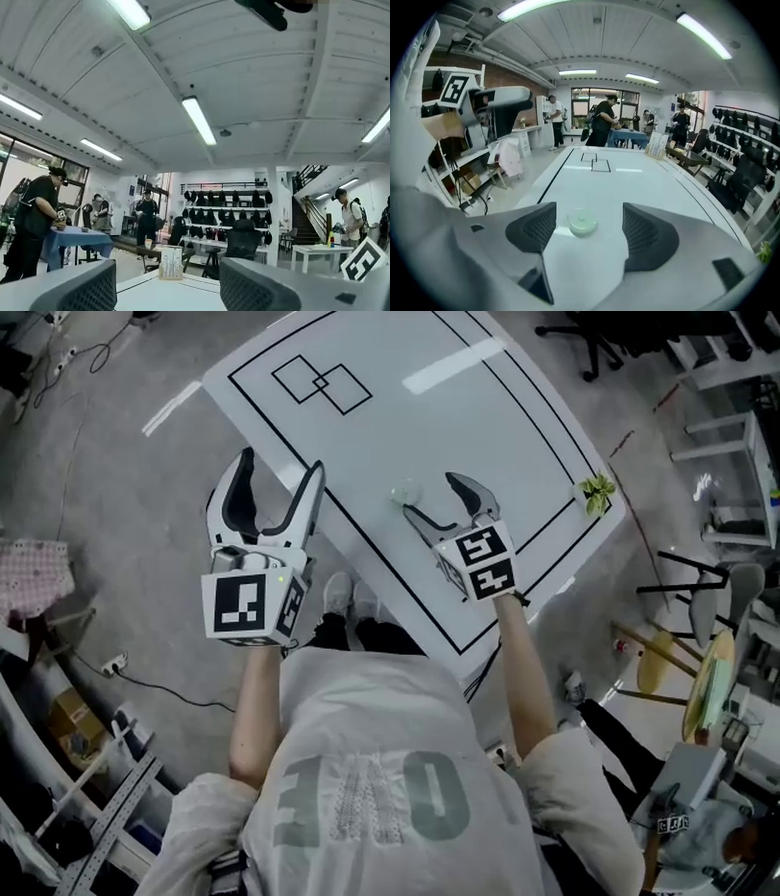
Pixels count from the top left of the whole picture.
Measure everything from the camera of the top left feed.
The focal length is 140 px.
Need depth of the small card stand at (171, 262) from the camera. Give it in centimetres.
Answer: I'd say 49.7 centimetres.
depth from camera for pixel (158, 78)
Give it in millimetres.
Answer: Its depth is about 1735 millimetres.
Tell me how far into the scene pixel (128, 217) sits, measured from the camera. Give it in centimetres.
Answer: Close to 514.9 centimetres.
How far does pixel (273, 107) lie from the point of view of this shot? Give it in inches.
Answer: Pixel (273, 107) sits about 94.7 inches away.
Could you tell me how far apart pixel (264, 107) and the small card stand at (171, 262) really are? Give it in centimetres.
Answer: About 264.0 centimetres.
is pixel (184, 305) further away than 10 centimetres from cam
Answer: Yes
